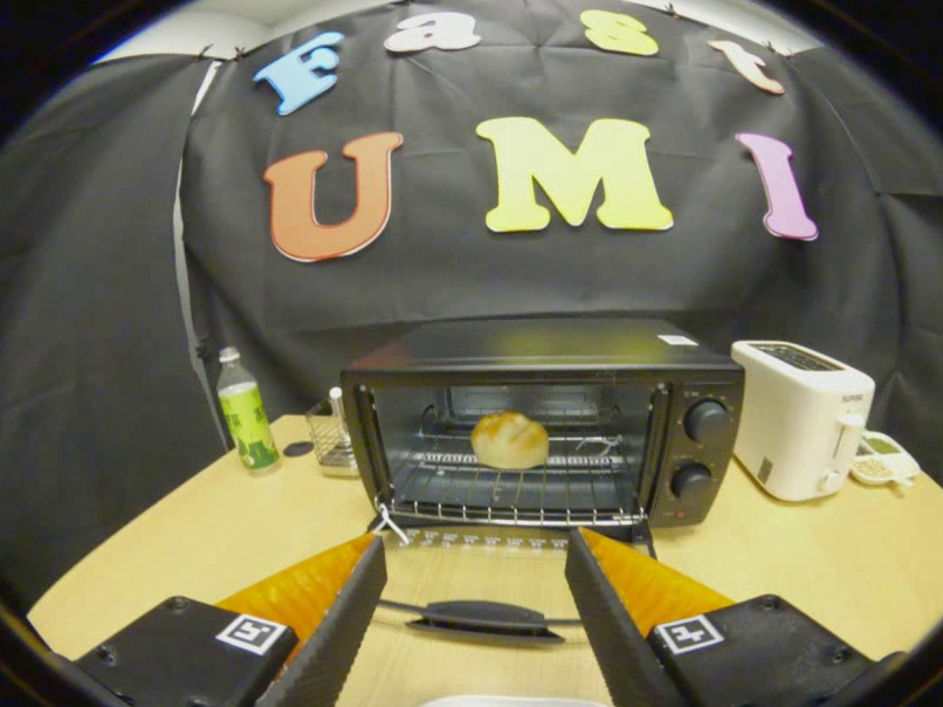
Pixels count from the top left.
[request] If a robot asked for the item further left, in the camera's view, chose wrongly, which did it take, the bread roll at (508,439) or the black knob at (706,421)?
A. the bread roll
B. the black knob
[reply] B. the black knob
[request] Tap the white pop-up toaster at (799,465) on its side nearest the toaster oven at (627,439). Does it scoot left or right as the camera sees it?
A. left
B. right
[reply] B. right
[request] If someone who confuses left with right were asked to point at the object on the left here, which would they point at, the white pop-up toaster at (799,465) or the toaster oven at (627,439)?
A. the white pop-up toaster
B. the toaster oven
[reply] A. the white pop-up toaster
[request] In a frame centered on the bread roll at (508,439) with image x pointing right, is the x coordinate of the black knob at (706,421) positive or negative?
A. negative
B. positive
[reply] B. positive
